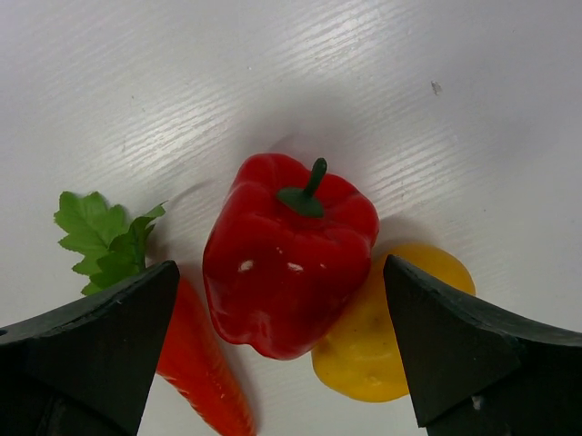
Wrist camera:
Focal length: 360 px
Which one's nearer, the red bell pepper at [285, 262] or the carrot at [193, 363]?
the red bell pepper
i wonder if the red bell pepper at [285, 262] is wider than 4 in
no
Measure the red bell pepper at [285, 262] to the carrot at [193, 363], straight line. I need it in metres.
0.106 m
